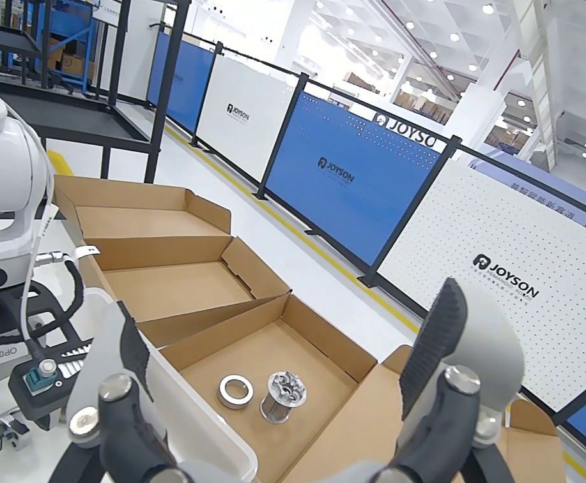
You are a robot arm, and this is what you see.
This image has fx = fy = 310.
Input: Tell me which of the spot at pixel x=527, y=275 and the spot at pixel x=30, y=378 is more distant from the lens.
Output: The spot at pixel x=527, y=275 lies farther out.
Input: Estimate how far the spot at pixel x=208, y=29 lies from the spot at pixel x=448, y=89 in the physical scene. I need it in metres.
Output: Roughly 4.71 meters.
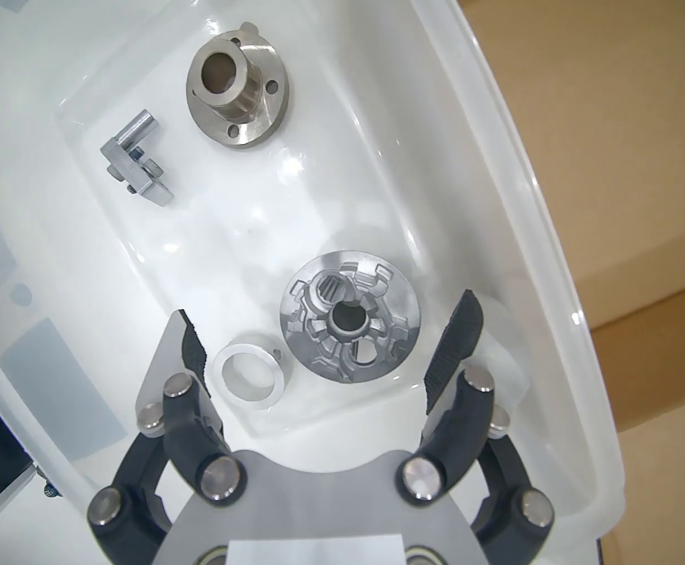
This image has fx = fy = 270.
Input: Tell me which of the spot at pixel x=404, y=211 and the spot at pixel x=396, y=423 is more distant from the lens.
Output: The spot at pixel x=396, y=423 lies farther out.
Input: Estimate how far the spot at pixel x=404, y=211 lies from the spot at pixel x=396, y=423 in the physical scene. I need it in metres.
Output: Roughly 0.13 meters.
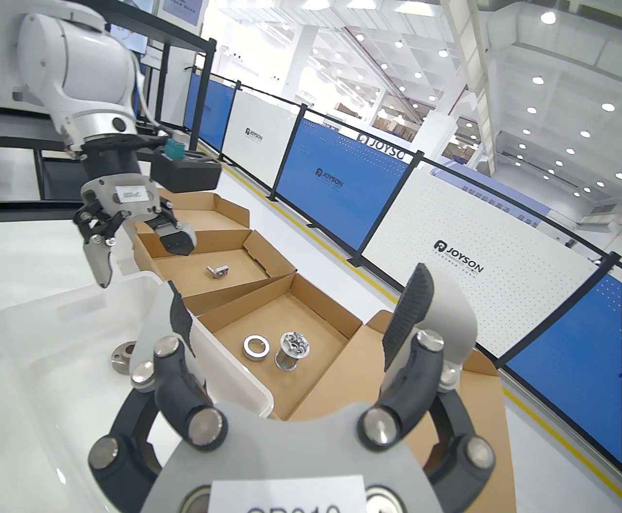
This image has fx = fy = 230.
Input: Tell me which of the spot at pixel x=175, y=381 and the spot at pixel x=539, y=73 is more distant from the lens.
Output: The spot at pixel x=539, y=73 lies farther out.
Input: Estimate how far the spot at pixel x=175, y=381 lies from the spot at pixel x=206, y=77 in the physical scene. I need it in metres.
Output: Roughly 0.81 meters.
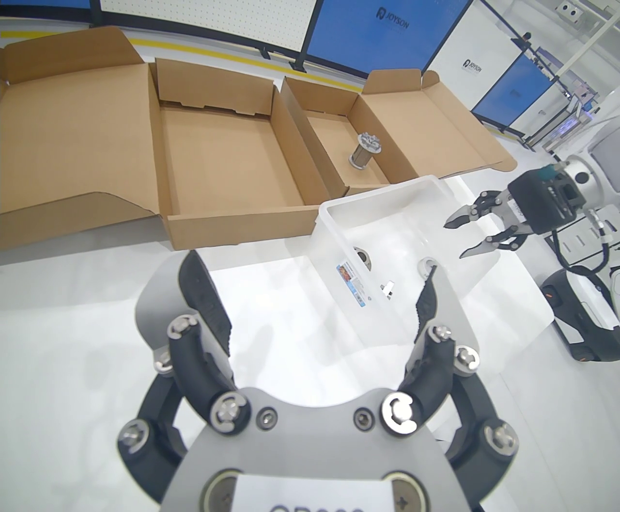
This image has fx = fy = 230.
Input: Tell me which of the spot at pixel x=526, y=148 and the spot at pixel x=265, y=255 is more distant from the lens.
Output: The spot at pixel x=526, y=148 lies farther out.
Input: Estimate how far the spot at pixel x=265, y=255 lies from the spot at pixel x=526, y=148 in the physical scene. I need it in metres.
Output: Roughly 4.60 meters.
